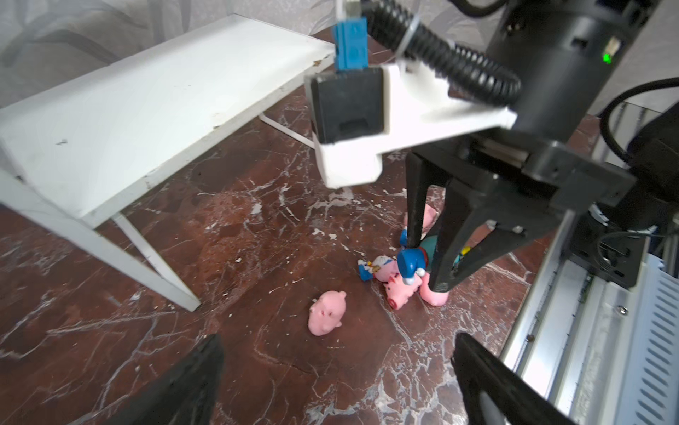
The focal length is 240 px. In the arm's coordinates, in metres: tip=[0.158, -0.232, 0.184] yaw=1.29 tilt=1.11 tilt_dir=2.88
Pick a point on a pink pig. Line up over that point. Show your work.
Pink pig: pixel (326, 312)
Spot straight below the gripper: (340, 383)
Offset right in the picture ~ -0.014 m
Offset up in the picture ~ 0.054 m
Picture right, in the arm's axes = (cos(yaw), sin(yaw)) = (cos(1.29), sin(1.29)) = (0.277, 0.961)
Picture up, in the arm's axes = (-sin(yaw), cos(yaw)) = (-0.961, 0.277)
Move = offset right * picture right + offset up * picture up = -0.014 * (0.277, 0.961) + 0.054 * (-0.961, 0.277) = (-0.056, 0.002) m
Target = tip + move = (0.158, -0.232) + (-0.056, 0.002) = (0.102, -0.230) m
Length of the move = sqrt((-0.056)**2 + 0.002**2) = 0.056 m
Lined up to begin with (within 0.02 m)? 0.056 >= 0.02, so no
